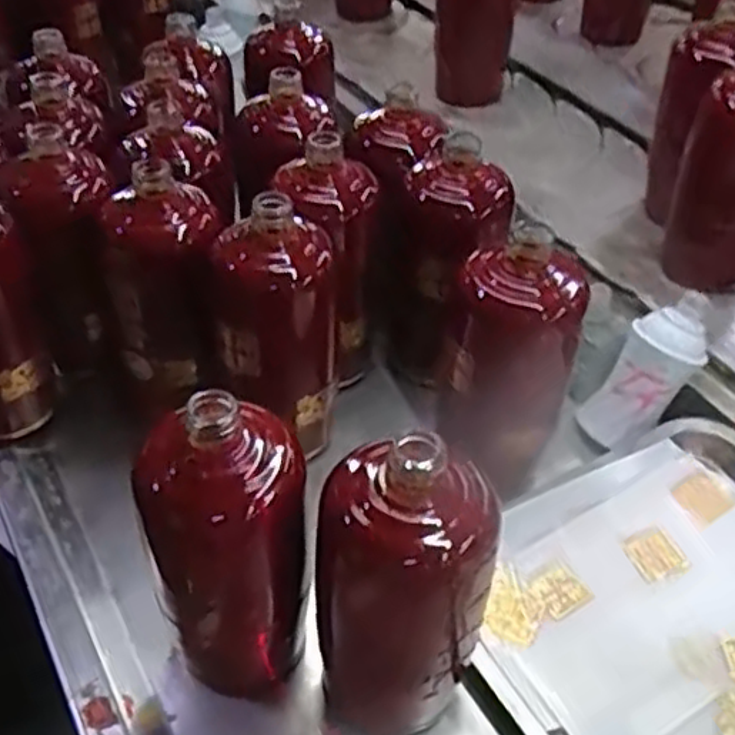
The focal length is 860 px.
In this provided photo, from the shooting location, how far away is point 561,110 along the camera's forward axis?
989 millimetres

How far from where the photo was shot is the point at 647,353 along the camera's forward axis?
2.007 ft

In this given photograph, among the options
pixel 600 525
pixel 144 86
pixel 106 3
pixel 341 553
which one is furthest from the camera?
pixel 106 3

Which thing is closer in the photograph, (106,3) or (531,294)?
(531,294)

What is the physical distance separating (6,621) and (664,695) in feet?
3.22

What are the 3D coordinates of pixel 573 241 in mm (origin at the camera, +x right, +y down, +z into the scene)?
(182, -111, 776)

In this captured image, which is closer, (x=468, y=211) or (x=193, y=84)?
(x=468, y=211)

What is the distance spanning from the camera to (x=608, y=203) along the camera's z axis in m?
0.84

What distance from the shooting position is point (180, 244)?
1.807 ft

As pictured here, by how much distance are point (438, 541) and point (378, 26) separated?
3.205 ft

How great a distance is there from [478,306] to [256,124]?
0.872ft

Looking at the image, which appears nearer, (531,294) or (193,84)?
(531,294)

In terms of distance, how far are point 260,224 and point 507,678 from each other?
301 millimetres

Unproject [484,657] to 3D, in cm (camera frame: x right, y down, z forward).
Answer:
(6.6, 16.4, 48.4)

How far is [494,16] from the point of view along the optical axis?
95.8 centimetres

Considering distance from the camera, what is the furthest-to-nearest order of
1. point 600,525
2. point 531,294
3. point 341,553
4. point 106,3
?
point 106,3
point 600,525
point 531,294
point 341,553

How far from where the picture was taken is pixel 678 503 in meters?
0.58

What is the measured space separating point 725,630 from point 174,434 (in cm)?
34.8

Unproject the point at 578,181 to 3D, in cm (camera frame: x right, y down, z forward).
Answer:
(20.7, -18.2, 86.1)

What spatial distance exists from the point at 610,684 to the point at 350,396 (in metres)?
0.29

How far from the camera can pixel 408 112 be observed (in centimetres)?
66.4

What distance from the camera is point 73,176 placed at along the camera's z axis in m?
0.59

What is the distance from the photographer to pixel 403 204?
23.86 inches
